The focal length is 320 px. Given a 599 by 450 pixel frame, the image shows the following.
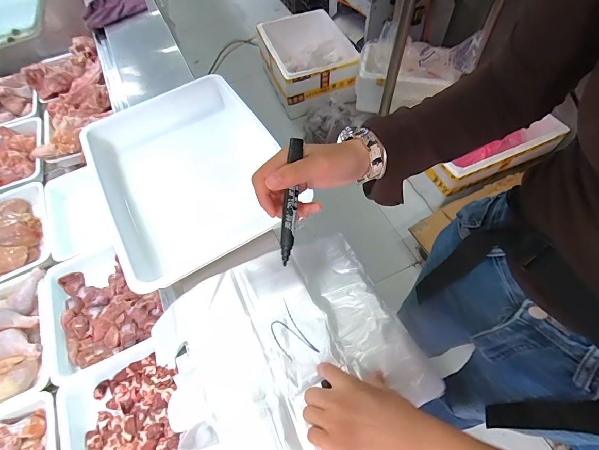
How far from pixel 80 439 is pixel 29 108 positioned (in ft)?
3.563

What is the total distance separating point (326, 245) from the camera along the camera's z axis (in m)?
0.530

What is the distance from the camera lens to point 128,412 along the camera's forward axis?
64.3 cm

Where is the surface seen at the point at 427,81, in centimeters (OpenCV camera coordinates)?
(63.8, -71.6, 161.4)

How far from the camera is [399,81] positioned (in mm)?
1565

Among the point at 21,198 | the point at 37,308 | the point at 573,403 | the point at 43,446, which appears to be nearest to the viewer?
the point at 573,403

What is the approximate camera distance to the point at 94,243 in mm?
813

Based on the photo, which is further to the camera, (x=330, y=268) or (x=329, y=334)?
(x=330, y=268)

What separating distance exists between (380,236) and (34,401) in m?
1.262

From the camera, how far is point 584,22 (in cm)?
23.6

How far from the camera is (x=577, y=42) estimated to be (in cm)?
25.0

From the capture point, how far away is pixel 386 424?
0.966 feet

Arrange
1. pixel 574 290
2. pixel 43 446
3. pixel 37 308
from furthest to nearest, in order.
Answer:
pixel 37 308 → pixel 43 446 → pixel 574 290

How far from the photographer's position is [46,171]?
1029 mm

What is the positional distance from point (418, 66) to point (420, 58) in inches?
1.91

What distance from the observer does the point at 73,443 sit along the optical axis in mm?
616

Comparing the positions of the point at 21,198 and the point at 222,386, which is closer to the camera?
the point at 222,386

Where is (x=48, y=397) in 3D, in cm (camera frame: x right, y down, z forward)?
(-51.1, 34.9, 65.5)

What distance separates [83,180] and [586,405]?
1.095 meters

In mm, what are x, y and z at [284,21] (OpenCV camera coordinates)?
(-92, -1224, 1942)

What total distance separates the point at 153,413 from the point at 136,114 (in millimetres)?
592

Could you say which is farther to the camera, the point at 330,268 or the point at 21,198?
the point at 21,198

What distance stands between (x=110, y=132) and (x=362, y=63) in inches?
56.81
